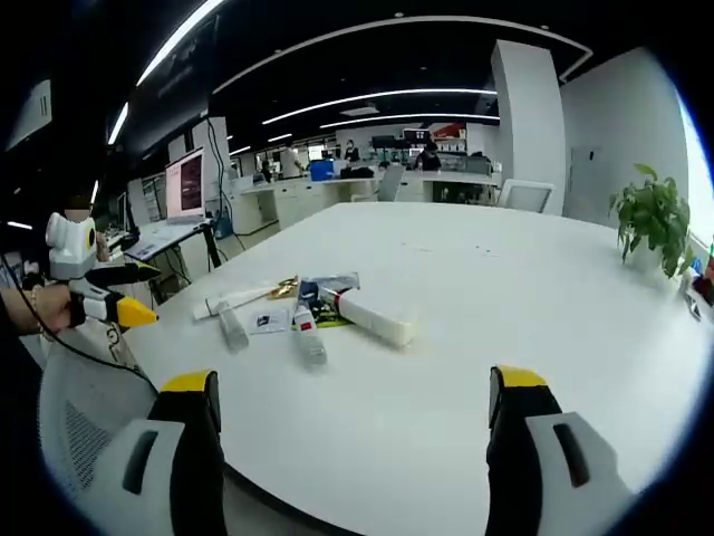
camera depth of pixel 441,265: 0.496 m.
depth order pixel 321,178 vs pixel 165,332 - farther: Pixel 321,178.
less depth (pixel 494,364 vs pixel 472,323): Pixel 494,364.
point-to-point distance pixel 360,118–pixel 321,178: 3.855 m.
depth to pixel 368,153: 5.577 m.
